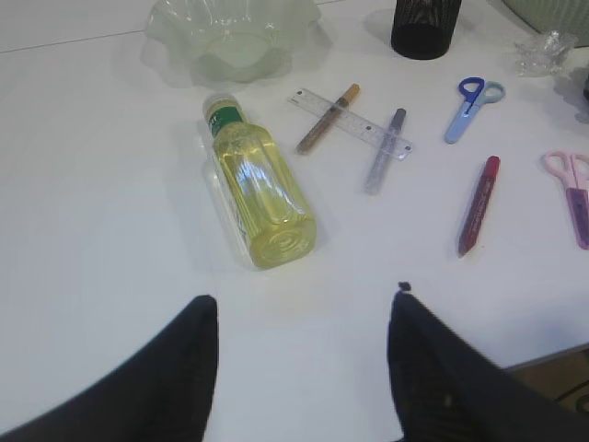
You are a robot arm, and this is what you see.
Find the depth of the spot at (441, 140). Use millimetres. Format: JSON
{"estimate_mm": 503}
Find the depth of the spot at (340, 63). Use millimetres. Format: JSON
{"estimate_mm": 600}
Find the depth of the spot at (270, 185). Use millimetres. Format: JSON
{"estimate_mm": 389}
Find the depth of the spot at (36, 101). Use millimetres. Format: JSON
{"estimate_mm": 561}
Find the depth of the spot at (187, 114). Use millimetres. Format: JSON
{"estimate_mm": 541}
